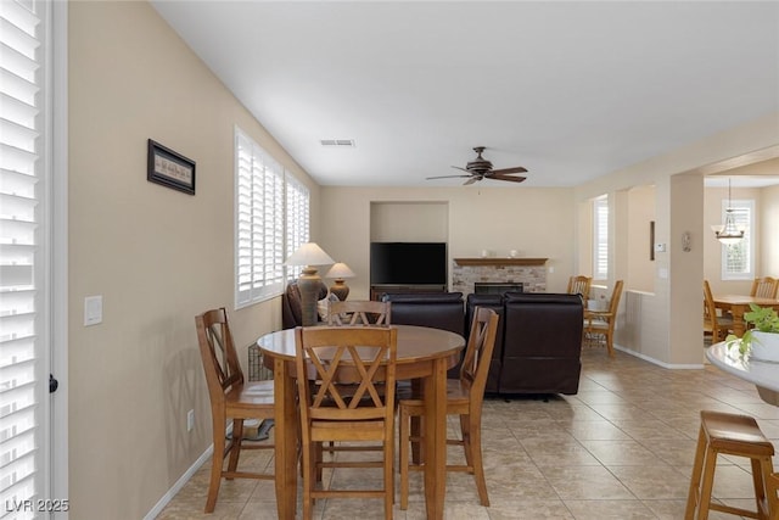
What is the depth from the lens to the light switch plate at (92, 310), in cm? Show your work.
Opposite edges: (93, 295), (93, 325)
Actual size across the view: about 12.6 cm
Apparent size = 325 - 295 = 30 px
Focal length: about 470 px
Distance = focal length * actual size / apparent size = 470 * 12.6 / 30 = 197.4 cm
